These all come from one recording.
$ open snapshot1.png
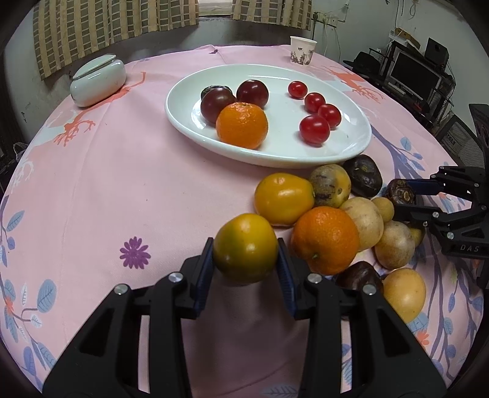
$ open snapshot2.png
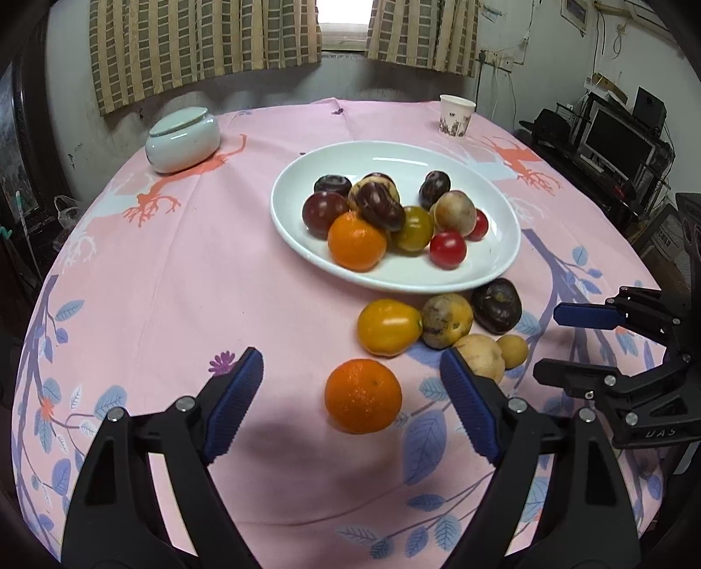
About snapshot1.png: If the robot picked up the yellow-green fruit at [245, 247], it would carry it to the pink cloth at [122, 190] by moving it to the left in the frame.
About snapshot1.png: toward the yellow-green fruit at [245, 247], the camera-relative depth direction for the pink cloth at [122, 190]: closer
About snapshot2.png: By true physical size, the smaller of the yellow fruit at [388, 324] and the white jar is the yellow fruit.
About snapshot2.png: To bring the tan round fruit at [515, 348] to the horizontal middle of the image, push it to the left.
